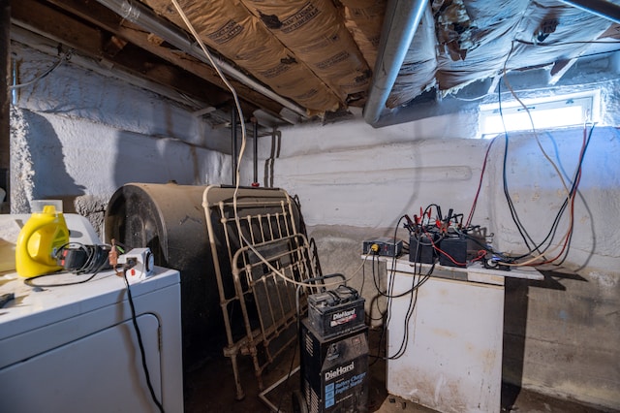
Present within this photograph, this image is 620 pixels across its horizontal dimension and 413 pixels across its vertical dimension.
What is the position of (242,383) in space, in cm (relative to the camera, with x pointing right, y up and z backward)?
(-45, -119, -163)

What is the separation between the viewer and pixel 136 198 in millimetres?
1621

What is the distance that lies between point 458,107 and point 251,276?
2099 millimetres

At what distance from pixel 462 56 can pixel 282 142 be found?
1.88 metres

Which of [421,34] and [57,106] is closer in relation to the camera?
[421,34]

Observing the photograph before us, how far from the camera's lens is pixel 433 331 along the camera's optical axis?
4.65 ft

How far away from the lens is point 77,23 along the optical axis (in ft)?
4.83

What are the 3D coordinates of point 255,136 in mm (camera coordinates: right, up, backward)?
(-622, 798, -2748)

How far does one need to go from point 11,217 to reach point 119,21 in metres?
1.15

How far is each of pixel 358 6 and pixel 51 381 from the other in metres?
1.67

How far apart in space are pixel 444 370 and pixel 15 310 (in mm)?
1854

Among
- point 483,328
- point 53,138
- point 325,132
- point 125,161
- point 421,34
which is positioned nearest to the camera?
point 421,34

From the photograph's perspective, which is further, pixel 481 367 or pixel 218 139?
pixel 218 139

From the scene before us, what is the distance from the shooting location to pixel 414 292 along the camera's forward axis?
1451 millimetres

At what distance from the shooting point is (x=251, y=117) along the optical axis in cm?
265

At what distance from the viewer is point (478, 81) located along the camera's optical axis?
1896 millimetres

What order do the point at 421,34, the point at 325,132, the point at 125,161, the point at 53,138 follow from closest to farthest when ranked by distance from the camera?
the point at 421,34, the point at 53,138, the point at 125,161, the point at 325,132

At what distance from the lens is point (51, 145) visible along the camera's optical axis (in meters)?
1.59

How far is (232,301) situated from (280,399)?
2.25ft

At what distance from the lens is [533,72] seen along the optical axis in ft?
5.71

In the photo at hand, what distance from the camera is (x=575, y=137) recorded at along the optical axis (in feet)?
4.99

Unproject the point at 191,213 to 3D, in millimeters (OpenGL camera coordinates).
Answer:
(-794, -49, -1618)
